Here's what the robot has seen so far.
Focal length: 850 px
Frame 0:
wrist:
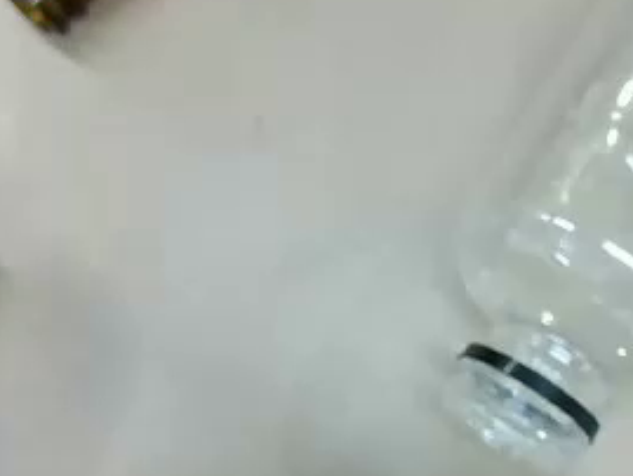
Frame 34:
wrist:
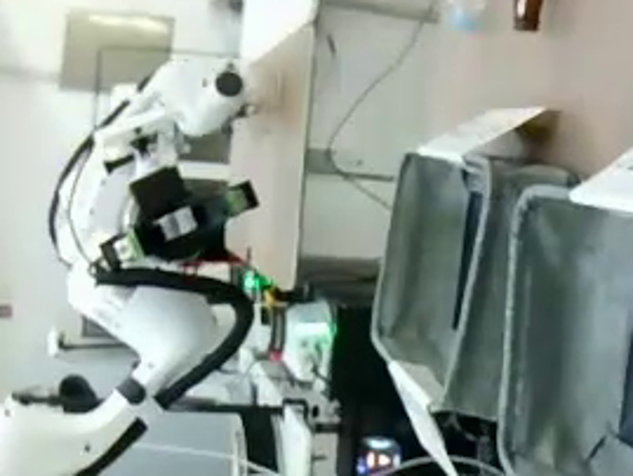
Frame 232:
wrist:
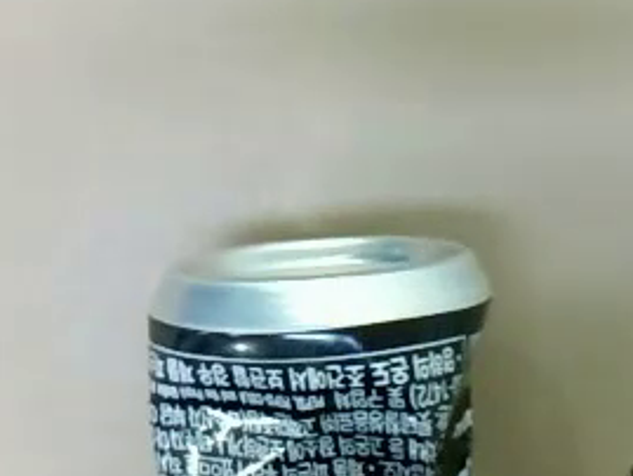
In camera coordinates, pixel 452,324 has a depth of 11.3 centimeters.
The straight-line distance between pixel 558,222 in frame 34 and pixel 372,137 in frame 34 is 208.9 centimeters.
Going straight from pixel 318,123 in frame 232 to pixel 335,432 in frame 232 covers 6.1 centimeters.
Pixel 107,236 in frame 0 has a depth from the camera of 25.7 centimeters.
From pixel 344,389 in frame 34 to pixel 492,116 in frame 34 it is 135.6 centimeters.
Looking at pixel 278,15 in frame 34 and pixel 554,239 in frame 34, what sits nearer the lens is pixel 554,239 in frame 34.
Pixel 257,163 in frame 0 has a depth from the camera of 26.2 centimeters.
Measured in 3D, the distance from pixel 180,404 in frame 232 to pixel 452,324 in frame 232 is 3.9 centimeters.
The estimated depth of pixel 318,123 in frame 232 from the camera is 15.3 centimeters.
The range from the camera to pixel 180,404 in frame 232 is 11.7 centimeters.
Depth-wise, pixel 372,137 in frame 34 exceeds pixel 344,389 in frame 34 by 62.3 centimeters.
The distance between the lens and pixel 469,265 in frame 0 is 25.9 centimeters.
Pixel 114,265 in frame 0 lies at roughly 25.5 centimeters from the camera.
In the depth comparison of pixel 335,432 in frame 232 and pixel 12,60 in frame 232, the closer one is pixel 335,432 in frame 232.
